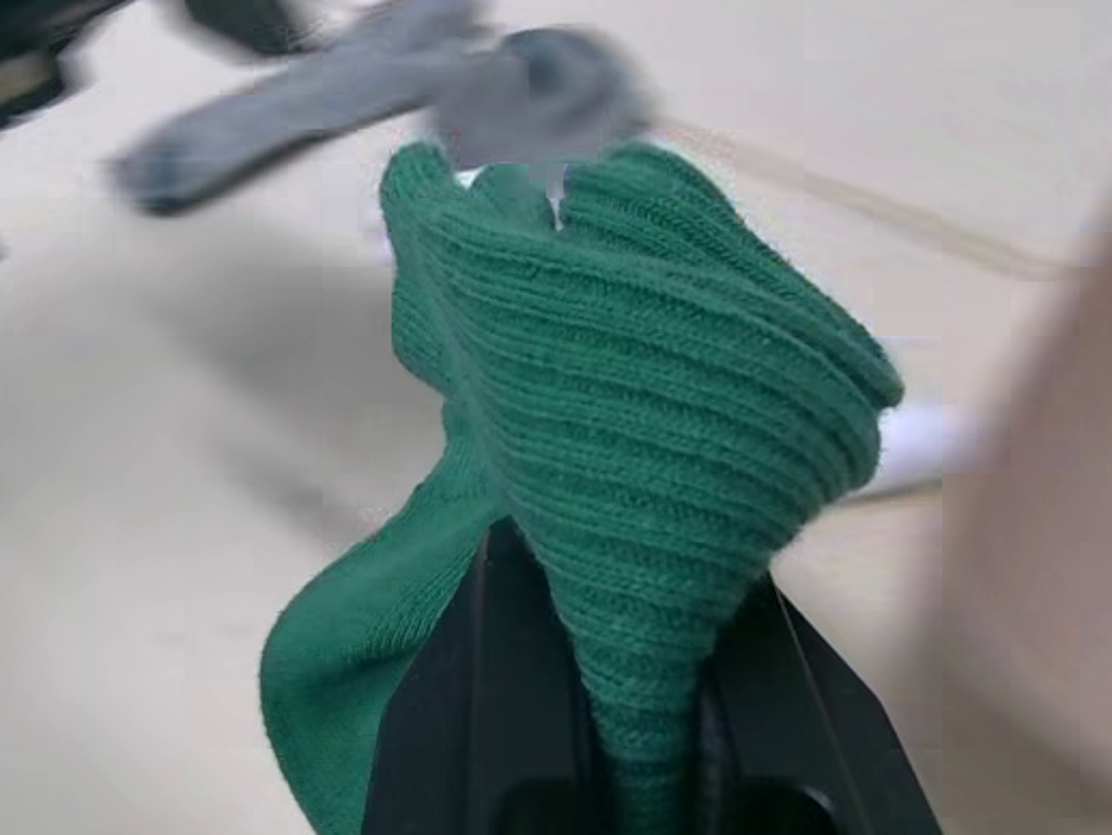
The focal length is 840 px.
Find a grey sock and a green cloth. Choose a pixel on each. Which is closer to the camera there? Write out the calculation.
Grey sock: at (388, 67), depth ≈ 46.6 cm
Green cloth: at (661, 397), depth ≈ 6.1 cm
Comparison: 6.1 < 46.6
Closer: green cloth
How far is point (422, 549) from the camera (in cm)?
10.9
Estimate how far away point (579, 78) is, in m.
0.428
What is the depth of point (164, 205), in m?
0.424
